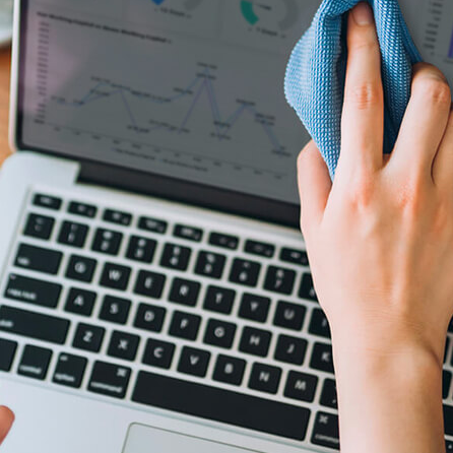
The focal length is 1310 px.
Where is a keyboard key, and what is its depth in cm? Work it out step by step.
Pixel: (221, 404)
Edges: (136, 385), (308, 424)
Span in pixels = sqrt((308 - 136)**2 + (424 - 385)**2) = 176 px
True span ~ 9.4 cm
Distance from the camera = focal length * true span / span in pixels = 1310 * 9.4 / 176 = 70.0 cm
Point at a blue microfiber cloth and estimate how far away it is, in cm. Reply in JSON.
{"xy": [331, 60], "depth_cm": 60.8}
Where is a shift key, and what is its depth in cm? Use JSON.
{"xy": [31, 325], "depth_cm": 71.5}
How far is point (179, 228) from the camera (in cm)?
74.3
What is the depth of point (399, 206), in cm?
60.1
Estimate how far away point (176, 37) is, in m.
0.722
